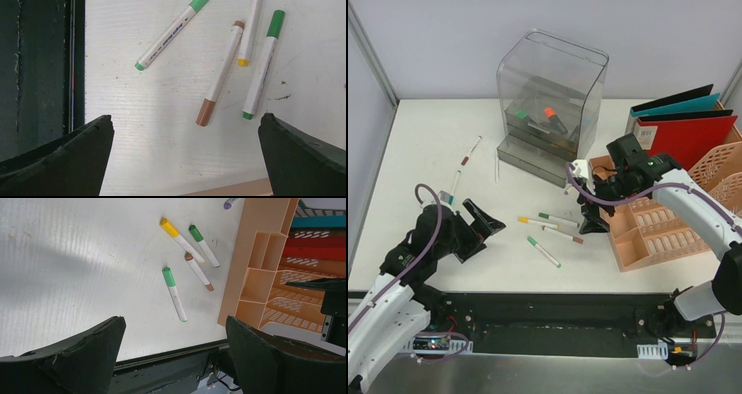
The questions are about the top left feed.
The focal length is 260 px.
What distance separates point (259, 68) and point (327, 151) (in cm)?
20.1

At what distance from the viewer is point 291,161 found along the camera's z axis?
4.04 inches

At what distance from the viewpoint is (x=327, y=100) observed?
0.274 meters

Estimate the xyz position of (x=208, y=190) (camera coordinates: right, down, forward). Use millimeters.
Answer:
(41, 105, 299)

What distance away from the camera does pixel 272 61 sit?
0.283 m

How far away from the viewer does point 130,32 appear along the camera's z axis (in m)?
0.311

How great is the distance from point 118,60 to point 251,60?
15.5cm

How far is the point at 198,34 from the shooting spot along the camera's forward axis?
297 mm

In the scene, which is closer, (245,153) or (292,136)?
(292,136)

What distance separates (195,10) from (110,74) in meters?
0.125

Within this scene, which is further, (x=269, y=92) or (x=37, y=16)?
(x=37, y=16)

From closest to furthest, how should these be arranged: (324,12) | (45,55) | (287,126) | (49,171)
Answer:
(49,171)
(287,126)
(324,12)
(45,55)

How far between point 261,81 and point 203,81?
0.064 m

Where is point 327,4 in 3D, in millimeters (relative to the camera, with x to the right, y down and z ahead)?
(168, -102, 271)

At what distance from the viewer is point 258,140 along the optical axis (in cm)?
28.9

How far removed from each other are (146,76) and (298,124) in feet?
0.589

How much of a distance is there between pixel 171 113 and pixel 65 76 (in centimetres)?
14.0

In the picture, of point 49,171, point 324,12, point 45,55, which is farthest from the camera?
point 45,55

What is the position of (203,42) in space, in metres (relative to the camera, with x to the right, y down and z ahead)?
(0.035, -0.064, 0.296)

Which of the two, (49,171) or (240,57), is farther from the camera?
(240,57)

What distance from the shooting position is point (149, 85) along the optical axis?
0.309m

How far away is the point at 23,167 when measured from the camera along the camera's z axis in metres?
0.080

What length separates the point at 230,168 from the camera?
29.5 centimetres
